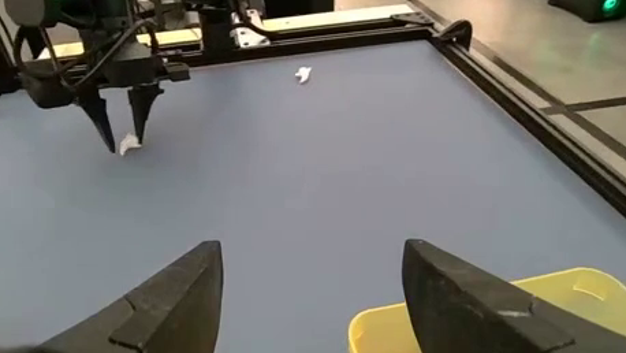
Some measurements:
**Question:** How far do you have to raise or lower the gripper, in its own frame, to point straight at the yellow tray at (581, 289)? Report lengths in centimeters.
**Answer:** 12 centimeters down

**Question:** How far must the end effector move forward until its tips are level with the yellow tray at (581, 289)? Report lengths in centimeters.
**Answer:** 17 centimeters

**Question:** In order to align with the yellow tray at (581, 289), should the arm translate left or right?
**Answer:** right

